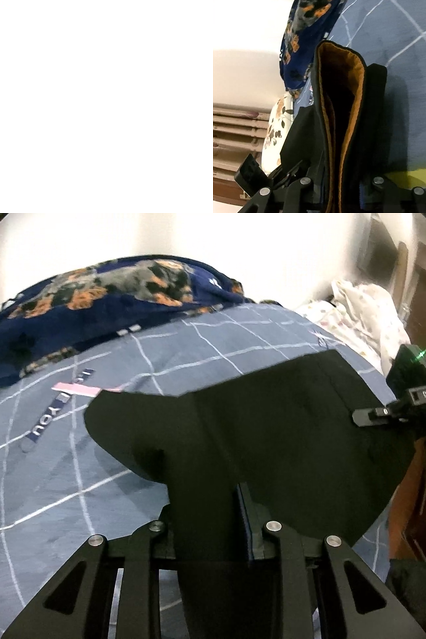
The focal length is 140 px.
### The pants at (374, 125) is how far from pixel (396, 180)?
Roughly 66 mm.

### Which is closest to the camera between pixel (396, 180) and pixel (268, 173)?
Pixel (396, 180).

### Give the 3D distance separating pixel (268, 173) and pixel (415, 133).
Roughly 1096 mm.

